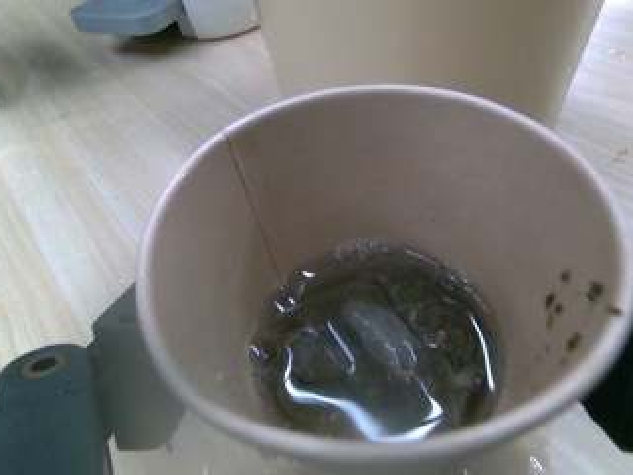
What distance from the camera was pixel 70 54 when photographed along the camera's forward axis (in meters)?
0.310

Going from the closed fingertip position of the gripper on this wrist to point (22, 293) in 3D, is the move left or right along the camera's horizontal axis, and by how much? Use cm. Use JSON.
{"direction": "left", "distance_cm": 12.8}

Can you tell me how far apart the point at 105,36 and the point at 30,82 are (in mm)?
67

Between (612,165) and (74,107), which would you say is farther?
(74,107)

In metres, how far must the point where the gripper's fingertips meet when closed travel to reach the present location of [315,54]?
0.086

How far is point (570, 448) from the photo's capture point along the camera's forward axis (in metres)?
0.114

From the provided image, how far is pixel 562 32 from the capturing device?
0.454 ft

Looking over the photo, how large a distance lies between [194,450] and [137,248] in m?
0.090

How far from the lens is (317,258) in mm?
102

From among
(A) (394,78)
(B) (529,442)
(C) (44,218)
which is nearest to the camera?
(B) (529,442)

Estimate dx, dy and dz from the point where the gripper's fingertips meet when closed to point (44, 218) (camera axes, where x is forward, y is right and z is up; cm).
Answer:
(8.8, -13.7, 1.5)

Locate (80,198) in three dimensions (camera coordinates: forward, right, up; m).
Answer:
(0.205, -0.111, 0.018)

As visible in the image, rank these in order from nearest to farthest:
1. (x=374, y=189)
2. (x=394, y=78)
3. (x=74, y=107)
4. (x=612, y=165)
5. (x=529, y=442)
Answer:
(x=374, y=189) → (x=529, y=442) → (x=394, y=78) → (x=612, y=165) → (x=74, y=107)

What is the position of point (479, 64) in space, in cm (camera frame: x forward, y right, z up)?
(13.5, 5.2, 5.6)

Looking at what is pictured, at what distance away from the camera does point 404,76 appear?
143 mm

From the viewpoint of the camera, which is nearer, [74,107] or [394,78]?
[394,78]

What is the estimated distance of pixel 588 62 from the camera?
230 millimetres

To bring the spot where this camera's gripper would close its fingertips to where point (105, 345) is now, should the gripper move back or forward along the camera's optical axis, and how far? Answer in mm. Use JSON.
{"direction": "back", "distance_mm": 44}

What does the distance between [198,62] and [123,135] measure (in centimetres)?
7.8

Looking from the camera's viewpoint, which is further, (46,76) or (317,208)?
(46,76)

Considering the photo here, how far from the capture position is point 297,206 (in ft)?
0.305

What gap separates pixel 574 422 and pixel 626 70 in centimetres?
19.8

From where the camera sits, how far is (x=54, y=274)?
0.177 meters

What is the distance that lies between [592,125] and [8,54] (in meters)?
0.387

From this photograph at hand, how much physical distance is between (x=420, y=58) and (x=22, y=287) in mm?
173

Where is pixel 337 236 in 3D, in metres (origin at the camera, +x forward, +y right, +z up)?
(0.100, 0.005, 0.000)

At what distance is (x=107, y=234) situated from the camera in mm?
188
